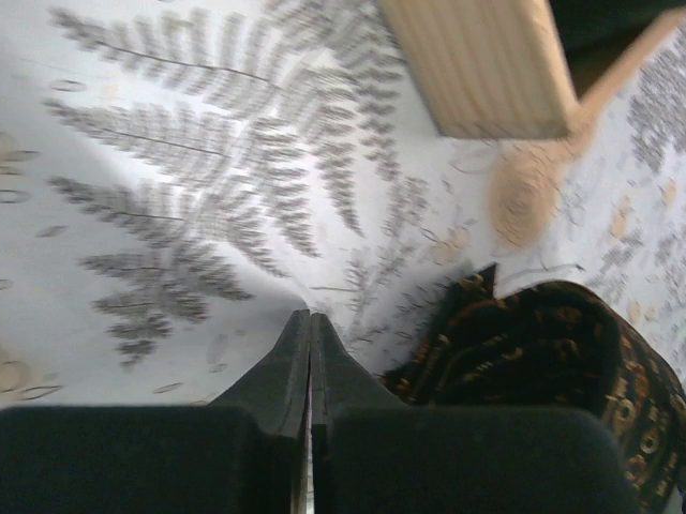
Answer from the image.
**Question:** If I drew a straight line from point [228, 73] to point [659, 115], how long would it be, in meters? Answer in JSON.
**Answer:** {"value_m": 0.222}

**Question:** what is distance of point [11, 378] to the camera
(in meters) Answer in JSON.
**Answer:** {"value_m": 0.111}

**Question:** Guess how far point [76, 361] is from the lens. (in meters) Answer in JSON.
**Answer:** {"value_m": 0.118}

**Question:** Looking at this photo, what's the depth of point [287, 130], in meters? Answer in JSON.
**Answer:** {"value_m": 0.136}

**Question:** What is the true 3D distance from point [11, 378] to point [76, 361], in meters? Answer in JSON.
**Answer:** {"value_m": 0.015}

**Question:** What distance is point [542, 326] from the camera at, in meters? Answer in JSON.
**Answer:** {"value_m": 0.149}

